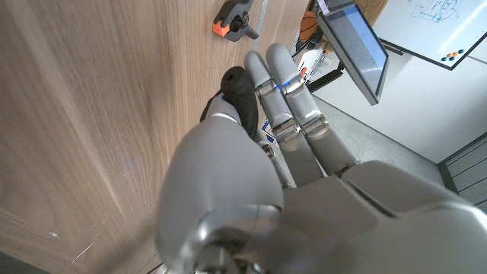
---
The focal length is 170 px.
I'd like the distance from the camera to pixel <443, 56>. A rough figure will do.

1407 millimetres from the camera.

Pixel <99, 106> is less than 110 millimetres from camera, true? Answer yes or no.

no

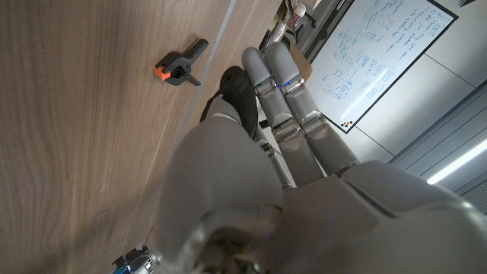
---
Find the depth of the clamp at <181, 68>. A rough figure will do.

Approximately 314 millimetres.

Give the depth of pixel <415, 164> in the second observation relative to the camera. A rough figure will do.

Estimated at 1772 millimetres.

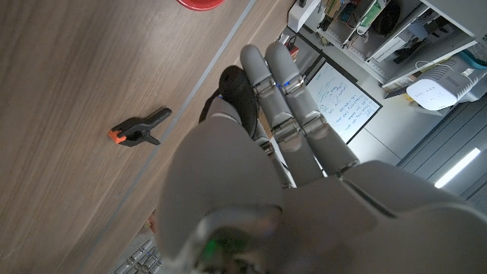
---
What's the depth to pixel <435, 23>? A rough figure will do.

1239 millimetres from the camera.

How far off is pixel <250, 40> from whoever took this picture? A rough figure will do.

Somewhere near 468 millimetres.

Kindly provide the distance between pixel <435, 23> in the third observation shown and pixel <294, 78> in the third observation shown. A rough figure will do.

Close to 1943 millimetres.

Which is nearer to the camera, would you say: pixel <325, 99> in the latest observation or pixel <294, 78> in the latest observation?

Pixel <294, 78> in the latest observation is nearer the lens.

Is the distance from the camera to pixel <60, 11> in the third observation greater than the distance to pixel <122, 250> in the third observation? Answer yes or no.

no

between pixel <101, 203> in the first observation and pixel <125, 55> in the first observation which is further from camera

Pixel <101, 203> in the first observation is further away.

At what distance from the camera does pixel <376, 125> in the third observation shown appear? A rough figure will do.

The camera is 2160 millimetres from pixel <376, 125> in the third observation shown.

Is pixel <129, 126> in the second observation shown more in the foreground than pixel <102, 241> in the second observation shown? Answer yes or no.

yes

